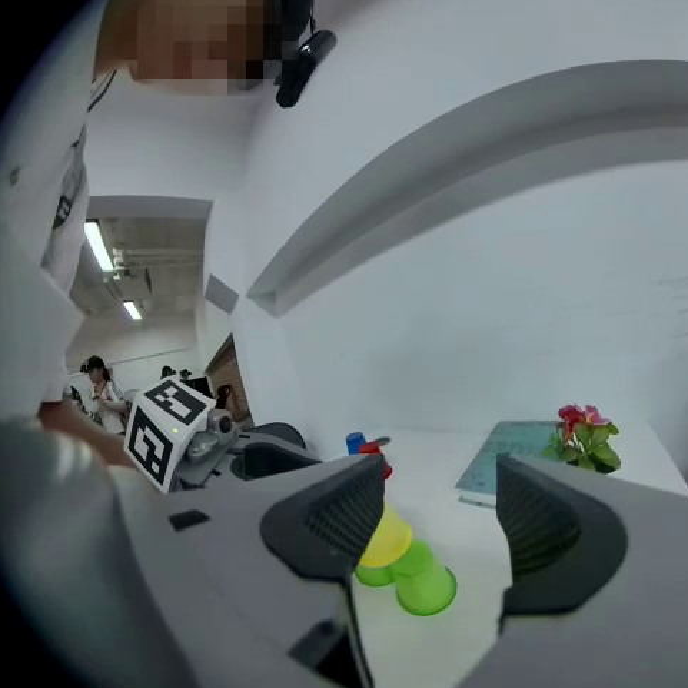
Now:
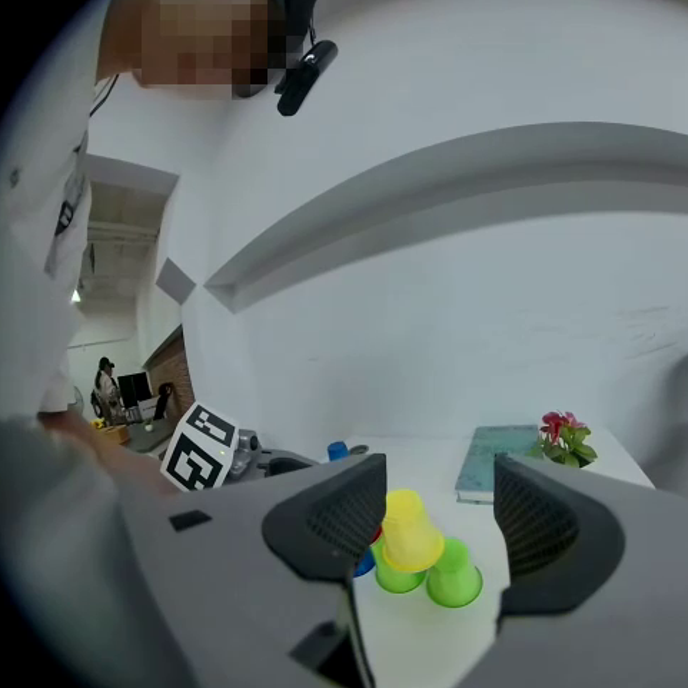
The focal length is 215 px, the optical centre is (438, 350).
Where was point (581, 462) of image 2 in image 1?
[600, 467]
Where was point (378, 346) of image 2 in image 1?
[397, 339]
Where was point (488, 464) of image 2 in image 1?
[493, 462]
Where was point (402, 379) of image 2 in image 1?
[422, 371]
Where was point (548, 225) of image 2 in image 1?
[561, 189]
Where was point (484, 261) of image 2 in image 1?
[494, 239]
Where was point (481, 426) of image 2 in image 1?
[503, 421]
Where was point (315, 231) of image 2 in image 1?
[335, 234]
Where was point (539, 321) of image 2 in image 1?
[562, 299]
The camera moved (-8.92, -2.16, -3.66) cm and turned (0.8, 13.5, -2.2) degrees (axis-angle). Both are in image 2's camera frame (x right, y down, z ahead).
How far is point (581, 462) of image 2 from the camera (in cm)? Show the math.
Same point in image 1: (600, 467)
Lens distortion: too large to triangulate
Depth ≈ 29.8 cm
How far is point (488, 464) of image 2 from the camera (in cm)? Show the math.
Same point in image 1: (493, 462)
Lens distortion: too large to triangulate
Depth ≈ 41.5 cm
